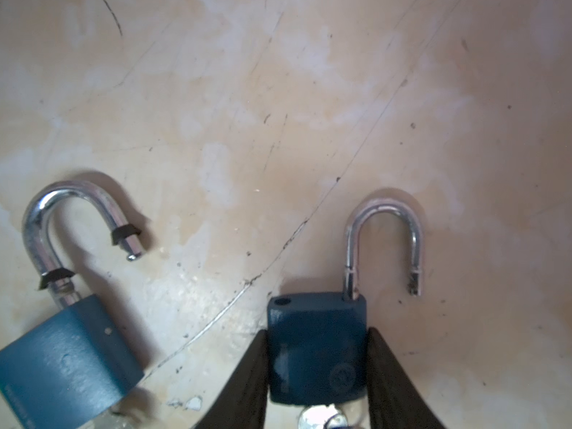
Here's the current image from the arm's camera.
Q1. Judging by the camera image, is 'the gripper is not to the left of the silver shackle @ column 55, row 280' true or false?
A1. true

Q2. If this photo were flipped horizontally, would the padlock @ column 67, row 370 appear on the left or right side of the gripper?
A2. right

